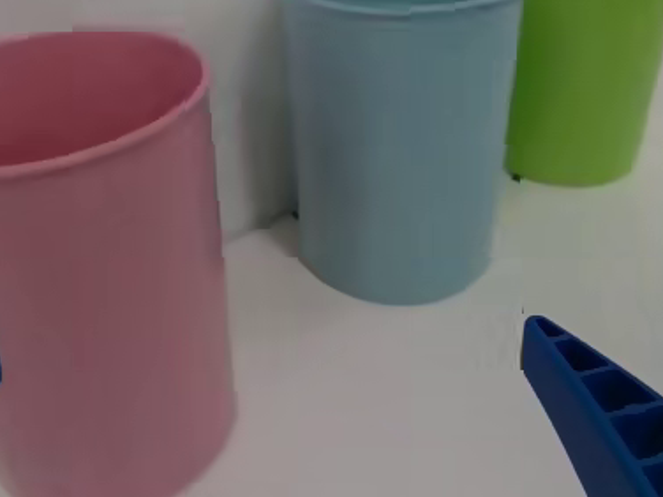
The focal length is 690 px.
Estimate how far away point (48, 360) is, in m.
0.309
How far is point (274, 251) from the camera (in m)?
0.566
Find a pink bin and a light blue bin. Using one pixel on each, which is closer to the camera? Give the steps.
Pink bin: pixel (67, 286), depth ≈ 29.0 cm
Light blue bin: pixel (402, 129), depth ≈ 42.9 cm
Comparison: 29.0 < 42.9
Answer: pink bin
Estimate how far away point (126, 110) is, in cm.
40.4
